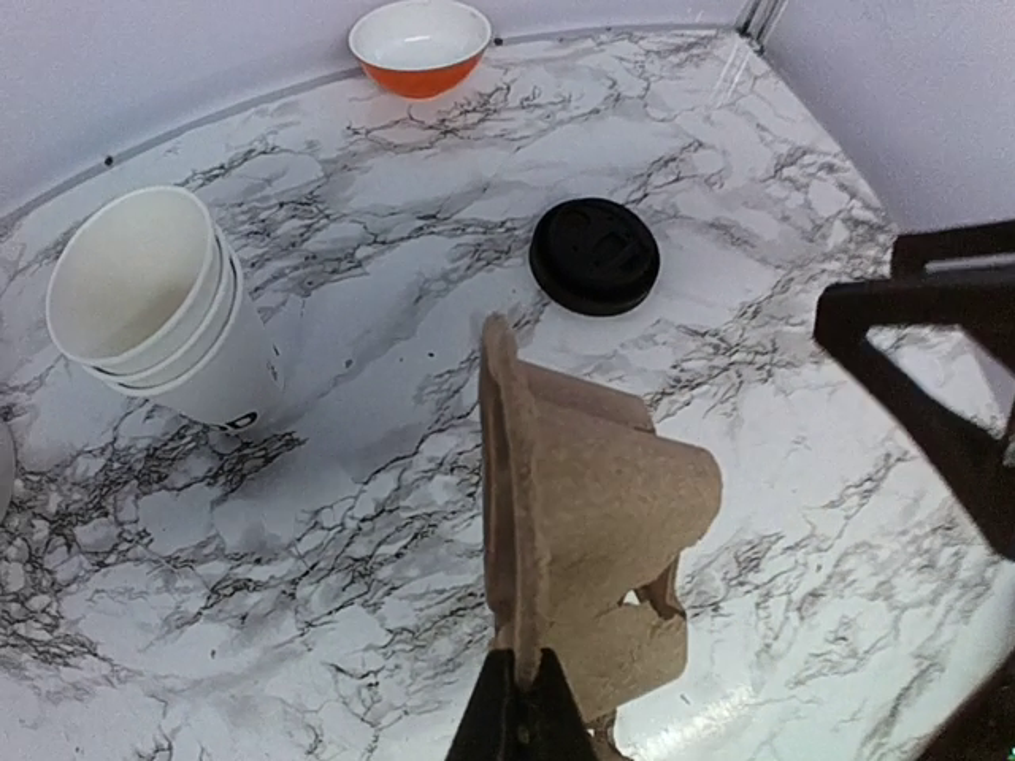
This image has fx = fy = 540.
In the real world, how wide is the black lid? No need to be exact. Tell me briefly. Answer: I'd put it at 9 centimeters.
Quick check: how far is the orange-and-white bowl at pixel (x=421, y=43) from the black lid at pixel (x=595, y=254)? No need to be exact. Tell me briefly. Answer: Approximately 27 centimeters.
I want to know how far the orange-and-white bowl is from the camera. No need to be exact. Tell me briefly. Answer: About 40 centimeters.
